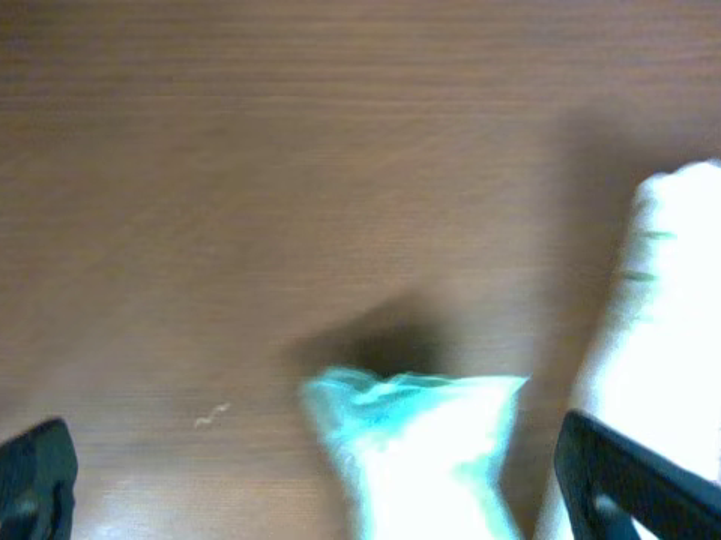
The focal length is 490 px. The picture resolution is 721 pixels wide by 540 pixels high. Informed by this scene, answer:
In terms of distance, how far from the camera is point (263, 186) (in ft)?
0.714

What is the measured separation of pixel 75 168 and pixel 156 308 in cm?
7.5

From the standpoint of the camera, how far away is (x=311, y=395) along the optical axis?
0.236 meters

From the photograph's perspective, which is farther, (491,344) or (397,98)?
(491,344)

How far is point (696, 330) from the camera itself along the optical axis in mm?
211

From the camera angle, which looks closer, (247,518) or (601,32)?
(601,32)

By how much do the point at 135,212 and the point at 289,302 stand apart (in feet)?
0.272

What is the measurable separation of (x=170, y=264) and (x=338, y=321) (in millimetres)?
84

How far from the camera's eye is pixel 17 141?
212 mm

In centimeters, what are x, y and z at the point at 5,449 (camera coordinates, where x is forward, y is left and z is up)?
(7.3, 5.7, -2.9)

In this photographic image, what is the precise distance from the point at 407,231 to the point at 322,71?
0.079 meters

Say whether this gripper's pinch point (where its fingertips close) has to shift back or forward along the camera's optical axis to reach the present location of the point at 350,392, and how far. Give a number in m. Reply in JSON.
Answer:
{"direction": "forward", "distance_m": 0.122}

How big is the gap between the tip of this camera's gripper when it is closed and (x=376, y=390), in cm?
12.0

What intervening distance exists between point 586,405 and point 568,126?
12.9 centimetres

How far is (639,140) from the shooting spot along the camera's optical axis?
21.6cm

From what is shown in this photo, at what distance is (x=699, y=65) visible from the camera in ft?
0.693

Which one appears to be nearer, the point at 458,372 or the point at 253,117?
the point at 253,117

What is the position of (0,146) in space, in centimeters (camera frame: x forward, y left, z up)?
(21.2, 16.8, 5.8)

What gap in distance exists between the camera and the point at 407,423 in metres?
0.201

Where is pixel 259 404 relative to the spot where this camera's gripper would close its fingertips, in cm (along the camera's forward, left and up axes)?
(14.2, 4.1, -3.2)

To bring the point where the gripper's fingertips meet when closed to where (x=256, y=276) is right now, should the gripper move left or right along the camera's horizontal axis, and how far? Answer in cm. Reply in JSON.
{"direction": "left", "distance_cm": 4.0}

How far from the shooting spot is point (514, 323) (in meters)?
0.231

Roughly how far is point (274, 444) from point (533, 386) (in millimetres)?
129

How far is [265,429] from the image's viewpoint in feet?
0.784

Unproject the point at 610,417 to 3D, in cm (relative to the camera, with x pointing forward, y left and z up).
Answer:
(23.6, -11.6, -6.9)
